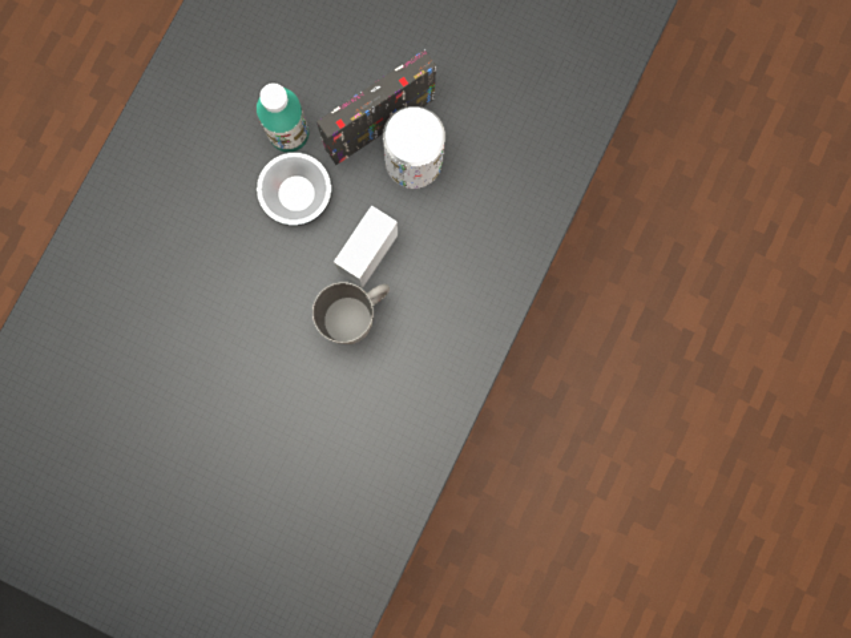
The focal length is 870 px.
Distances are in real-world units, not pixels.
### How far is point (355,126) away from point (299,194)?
13.2 cm

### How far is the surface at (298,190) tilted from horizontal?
0°

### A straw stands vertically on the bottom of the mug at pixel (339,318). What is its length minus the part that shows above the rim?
8.6 cm

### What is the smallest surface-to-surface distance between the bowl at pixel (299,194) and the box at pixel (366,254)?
5.8 cm

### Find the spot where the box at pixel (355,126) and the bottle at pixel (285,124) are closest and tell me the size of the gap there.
2.7 cm

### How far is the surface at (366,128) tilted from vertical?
0°

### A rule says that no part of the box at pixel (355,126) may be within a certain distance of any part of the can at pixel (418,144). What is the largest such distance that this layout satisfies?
1.7 cm

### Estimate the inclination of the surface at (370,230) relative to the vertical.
90°

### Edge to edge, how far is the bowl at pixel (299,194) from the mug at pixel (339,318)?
10.1 cm

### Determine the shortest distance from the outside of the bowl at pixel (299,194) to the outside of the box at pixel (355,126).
1.8 cm

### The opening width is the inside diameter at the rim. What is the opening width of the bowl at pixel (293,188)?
8.4 cm

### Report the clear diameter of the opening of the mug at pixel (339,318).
7.0 cm

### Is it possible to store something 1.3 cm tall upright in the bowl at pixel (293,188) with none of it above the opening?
Yes

